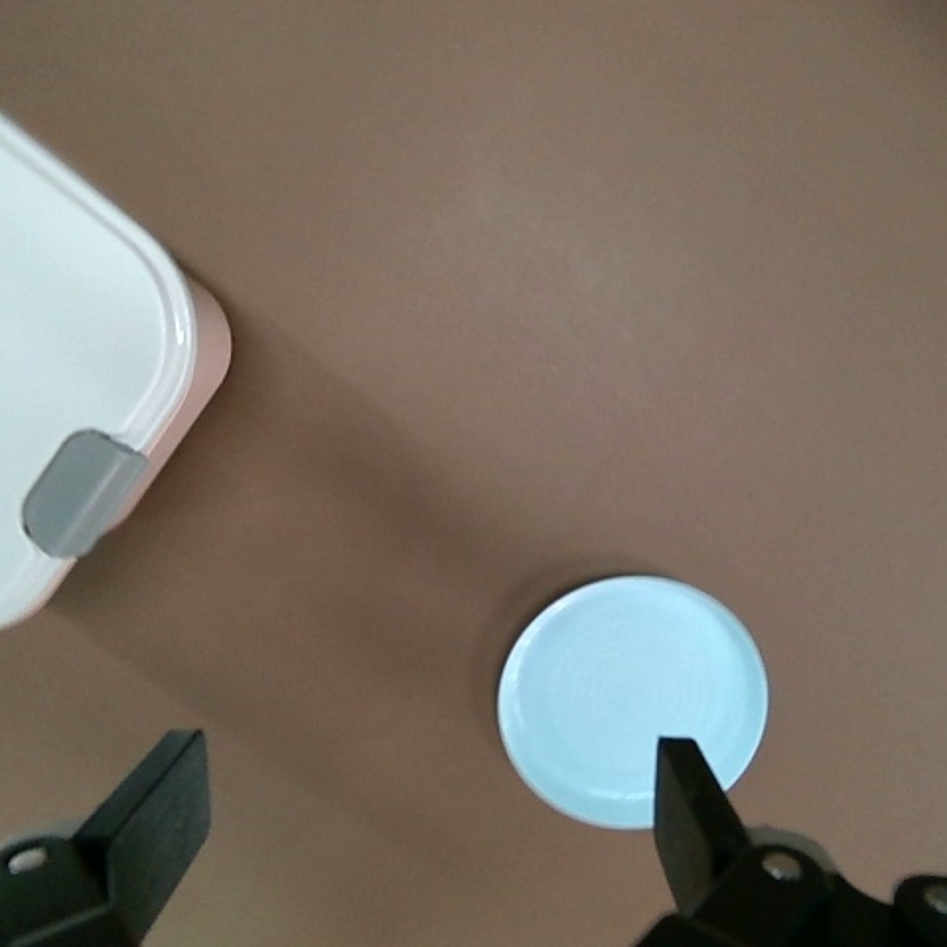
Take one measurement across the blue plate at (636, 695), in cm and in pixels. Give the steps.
Actual size ≈ 18.7 cm
Edge pixels: (510, 761), (751, 638)
Size in pixels = √((751 − 510)² + (761 − 638)²) = 271 px
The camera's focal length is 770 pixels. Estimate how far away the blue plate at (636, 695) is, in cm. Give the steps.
Depth = focal length × actual size / size in pixels = 770 × 18.7 / 271 = 53.1 cm
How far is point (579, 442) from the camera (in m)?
0.516
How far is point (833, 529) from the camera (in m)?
0.521
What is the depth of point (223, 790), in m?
0.561
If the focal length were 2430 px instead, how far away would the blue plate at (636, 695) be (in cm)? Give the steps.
Depth = focal length × actual size / size in pixels = 2430 × 18.7 / 271 = 167.7 cm
